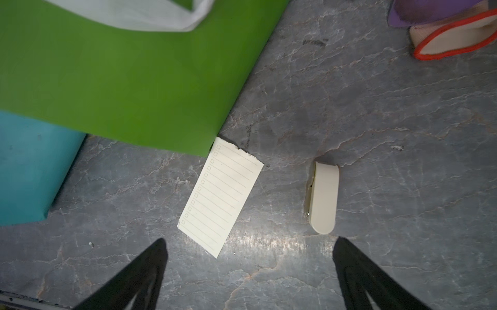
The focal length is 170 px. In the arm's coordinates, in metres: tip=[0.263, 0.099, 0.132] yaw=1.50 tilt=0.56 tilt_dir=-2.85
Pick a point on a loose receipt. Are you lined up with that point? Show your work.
Loose receipt: at (220, 195)
Going straight down, the gripper lands at: (272, 200)
Error right in the picture ≈ -0.068 m
Error up in the picture ≈ 0.002 m
Picture right, in the arm's axes = (cos(yaw), sin(yaw)) = (cos(1.50), sin(1.50)) = (0.071, 0.997)
Picture up, in the arm's axes = (-sin(yaw), cos(yaw)) = (-0.997, 0.071)
Move = error right · picture right + error up · picture up = -0.068 · (0.071, 0.997) + 0.002 · (-0.997, 0.071) = (-0.007, -0.068) m
Goal = tip + move = (0.263, 0.099) + (-0.007, -0.068) = (0.256, 0.031) m
Distance to move = √((-0.007)² + (-0.068)²) = 0.068 m
Lined up (within 0.02 m)? 0.068 ≥ 0.02, so no
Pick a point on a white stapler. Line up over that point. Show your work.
White stapler: at (324, 198)
Going straight down, the gripper lands at: (272, 200)
Error right in the picture ≈ 0.054 m
Error up in the picture ≈ 0.012 m
Picture right, in the arm's axes = (cos(yaw), sin(yaw)) = (cos(1.50), sin(1.50)) = (0.071, 0.997)
Picture up, in the arm's axes = (-sin(yaw), cos(yaw)) = (-0.997, 0.071)
Move = error right · picture right + error up · picture up = 0.054 · (0.071, 0.997) + 0.012 · (-0.997, 0.071) = (-0.008, 0.055) m
Goal = tip + move = (0.263, 0.099) + (-0.008, 0.055) = (0.255, 0.154) m
Distance to move = √((-0.008)² + 0.055²) = 0.056 m
Lined up before the move (within 0.02 m)? 0.056 ≥ 0.02, so no
